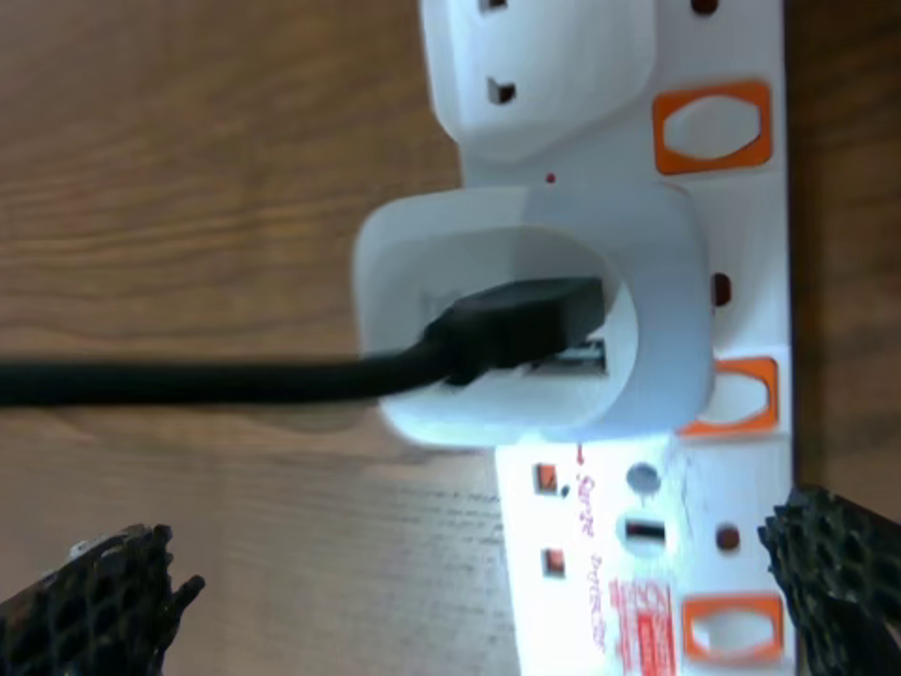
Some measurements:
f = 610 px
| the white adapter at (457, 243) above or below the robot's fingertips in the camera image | above |
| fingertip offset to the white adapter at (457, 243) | 2mm to the right, then 41mm up, then 32mm forward |
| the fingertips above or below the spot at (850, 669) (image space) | above |
